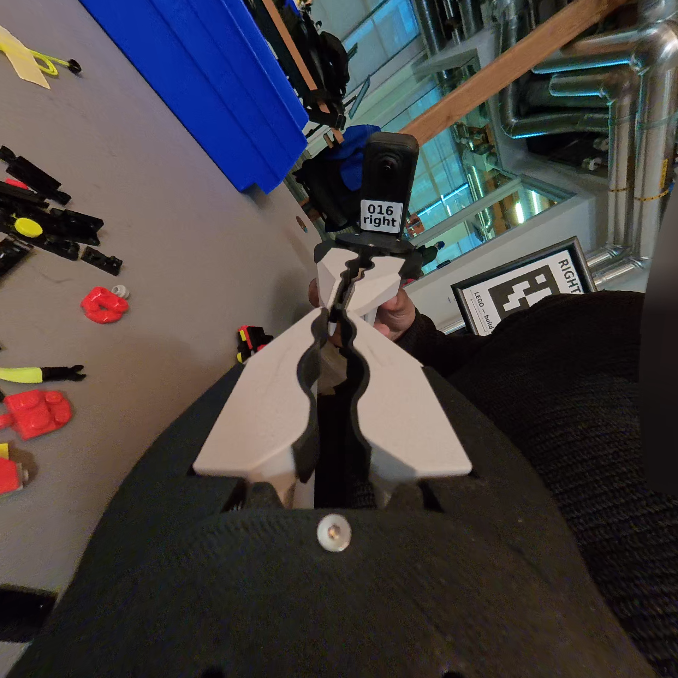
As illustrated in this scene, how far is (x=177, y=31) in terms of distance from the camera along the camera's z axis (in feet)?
0.82

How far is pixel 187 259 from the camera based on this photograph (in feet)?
0.70

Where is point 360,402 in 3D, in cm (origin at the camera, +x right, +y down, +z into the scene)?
(0.6, 1.8, 8.2)

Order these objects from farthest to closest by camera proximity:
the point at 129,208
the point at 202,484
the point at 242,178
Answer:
the point at 242,178
the point at 129,208
the point at 202,484

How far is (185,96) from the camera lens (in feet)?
0.92

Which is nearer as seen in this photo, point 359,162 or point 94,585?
point 94,585

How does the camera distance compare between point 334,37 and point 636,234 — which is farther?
point 636,234

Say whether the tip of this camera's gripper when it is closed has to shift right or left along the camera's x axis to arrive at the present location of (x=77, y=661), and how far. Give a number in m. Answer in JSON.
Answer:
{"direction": "left", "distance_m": 0.034}

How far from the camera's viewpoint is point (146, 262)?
0.587 feet

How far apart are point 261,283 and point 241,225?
7.5 centimetres

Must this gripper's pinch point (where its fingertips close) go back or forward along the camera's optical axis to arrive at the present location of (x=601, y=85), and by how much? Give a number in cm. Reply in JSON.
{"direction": "forward", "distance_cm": 179.1}

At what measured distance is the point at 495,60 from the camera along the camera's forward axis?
213.3 cm

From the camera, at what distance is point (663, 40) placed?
5.139ft

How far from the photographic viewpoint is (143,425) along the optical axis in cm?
13.4

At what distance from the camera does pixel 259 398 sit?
83 mm

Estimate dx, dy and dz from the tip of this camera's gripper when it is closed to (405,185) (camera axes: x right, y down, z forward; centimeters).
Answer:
(5.8, -11.9, 9.5)

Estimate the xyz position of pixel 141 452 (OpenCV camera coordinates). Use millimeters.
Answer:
(-89, 51, 128)

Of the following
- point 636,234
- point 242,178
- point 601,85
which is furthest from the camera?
point 636,234

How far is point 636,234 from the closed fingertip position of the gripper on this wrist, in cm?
324.9

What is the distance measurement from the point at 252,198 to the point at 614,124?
294.5 cm

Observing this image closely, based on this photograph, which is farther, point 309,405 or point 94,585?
point 309,405

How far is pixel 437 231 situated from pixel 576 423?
173.82 inches

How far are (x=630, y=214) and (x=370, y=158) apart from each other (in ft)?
10.48

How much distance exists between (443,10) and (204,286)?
6.68 m

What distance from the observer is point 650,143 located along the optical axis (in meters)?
1.85

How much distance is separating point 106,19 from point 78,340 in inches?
12.29

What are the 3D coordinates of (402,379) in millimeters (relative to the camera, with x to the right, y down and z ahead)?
(20, 13, 90)
